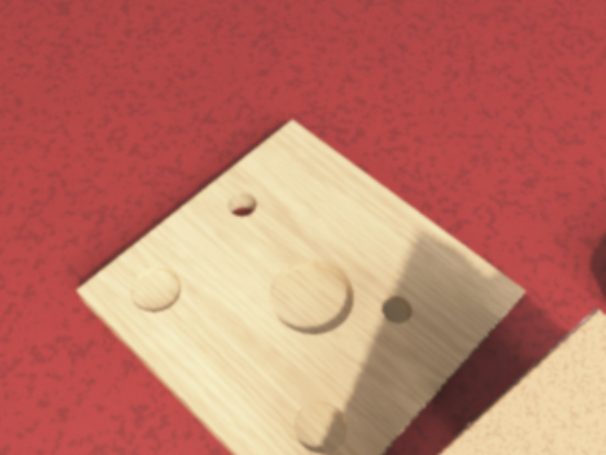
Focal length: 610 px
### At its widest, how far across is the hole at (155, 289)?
0.9 inches

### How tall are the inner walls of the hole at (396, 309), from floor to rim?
0.4 inches

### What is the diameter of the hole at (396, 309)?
0.6 inches

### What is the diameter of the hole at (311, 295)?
1.6 inches

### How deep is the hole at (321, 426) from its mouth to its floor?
0.2 inches

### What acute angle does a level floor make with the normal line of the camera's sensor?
57°

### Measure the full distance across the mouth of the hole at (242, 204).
0.6 inches

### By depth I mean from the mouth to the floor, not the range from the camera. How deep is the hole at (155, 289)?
0.2 inches

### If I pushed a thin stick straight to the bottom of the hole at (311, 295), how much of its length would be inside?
0.3 inches

